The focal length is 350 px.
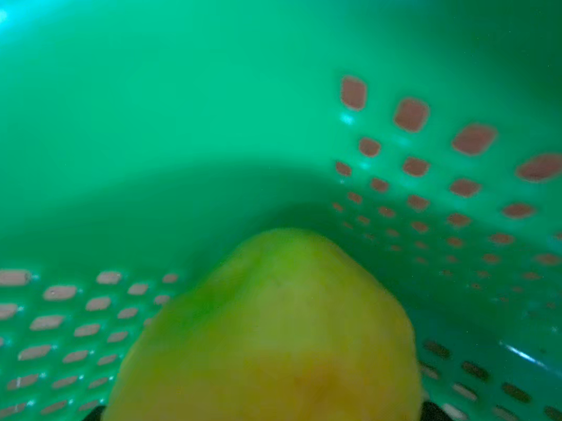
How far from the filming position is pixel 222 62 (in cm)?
5.2

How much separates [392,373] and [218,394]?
38 mm

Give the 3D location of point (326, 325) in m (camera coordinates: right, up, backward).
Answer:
(0.009, -0.022, -0.074)

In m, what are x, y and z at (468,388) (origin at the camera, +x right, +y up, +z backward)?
(0.056, -0.050, -0.108)

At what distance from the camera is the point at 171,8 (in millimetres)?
47

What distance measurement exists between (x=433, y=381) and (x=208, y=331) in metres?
0.077

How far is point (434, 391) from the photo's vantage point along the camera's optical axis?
110 millimetres

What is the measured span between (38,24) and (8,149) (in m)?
0.017

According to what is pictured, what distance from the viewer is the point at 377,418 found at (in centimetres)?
7.4

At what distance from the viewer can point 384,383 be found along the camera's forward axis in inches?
3.00

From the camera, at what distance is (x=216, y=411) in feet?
0.224

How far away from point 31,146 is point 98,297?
48mm

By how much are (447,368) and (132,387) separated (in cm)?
9.0

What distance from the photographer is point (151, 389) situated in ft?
0.235

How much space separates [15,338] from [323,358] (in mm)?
68

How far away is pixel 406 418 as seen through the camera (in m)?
0.079

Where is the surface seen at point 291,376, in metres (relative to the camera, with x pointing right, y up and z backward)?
(0.002, -0.031, -0.070)

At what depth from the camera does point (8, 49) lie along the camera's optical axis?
4.5cm
